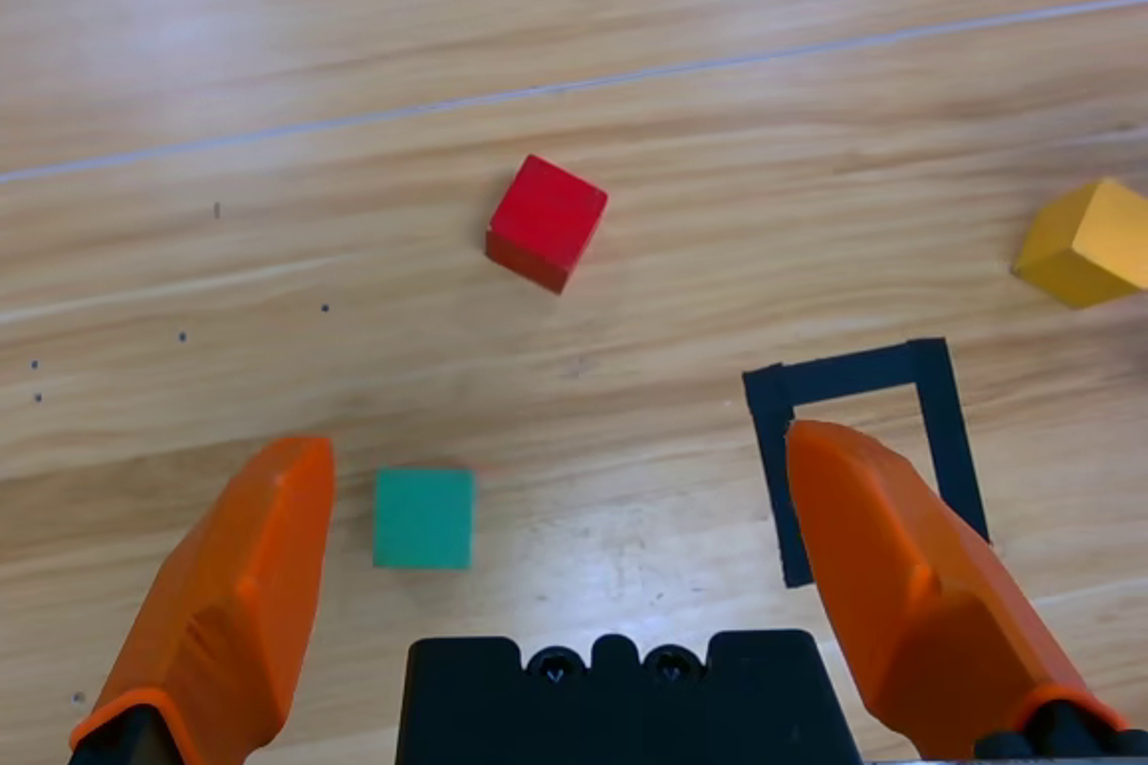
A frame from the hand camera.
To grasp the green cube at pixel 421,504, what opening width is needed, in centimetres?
4.0
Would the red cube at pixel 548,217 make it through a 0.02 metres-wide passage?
No.
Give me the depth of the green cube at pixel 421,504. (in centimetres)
32.0
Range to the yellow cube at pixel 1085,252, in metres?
0.340
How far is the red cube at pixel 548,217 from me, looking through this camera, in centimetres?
33.4
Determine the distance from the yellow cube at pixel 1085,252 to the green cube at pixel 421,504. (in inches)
12.2
